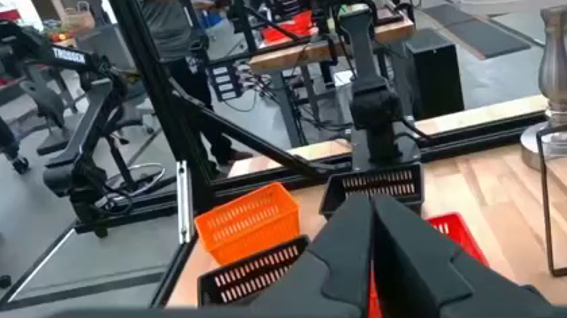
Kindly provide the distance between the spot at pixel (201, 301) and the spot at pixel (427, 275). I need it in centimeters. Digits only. 58.4
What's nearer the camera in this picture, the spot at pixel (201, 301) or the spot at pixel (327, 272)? spot at pixel (327, 272)
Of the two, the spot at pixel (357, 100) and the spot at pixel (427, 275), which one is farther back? spot at pixel (357, 100)
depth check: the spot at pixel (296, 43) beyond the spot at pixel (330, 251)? yes
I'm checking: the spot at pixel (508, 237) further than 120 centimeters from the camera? no
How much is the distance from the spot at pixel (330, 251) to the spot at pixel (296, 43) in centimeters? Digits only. 177.5
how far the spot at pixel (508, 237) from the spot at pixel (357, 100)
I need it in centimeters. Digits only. 29.8
